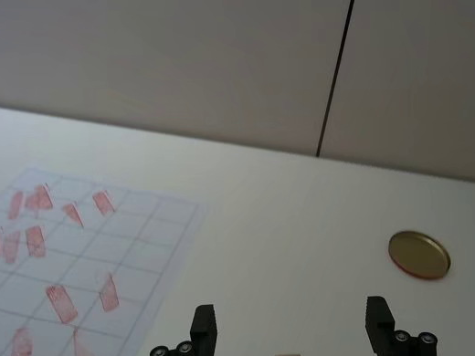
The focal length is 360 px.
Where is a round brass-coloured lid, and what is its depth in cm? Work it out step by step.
Position in the image: (418, 253)
Edges: (389, 240), (449, 270)
Apparent size = √((449 - 389)² + (270 - 240)²) = 67 px
Physical size ≈ 6.5 cm
Depth = focal length · physical size / apparent size = 360 · 6.5 / 67 = 34.9 cm
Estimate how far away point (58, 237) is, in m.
0.329
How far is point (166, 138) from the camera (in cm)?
46.0
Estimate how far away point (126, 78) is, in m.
0.432
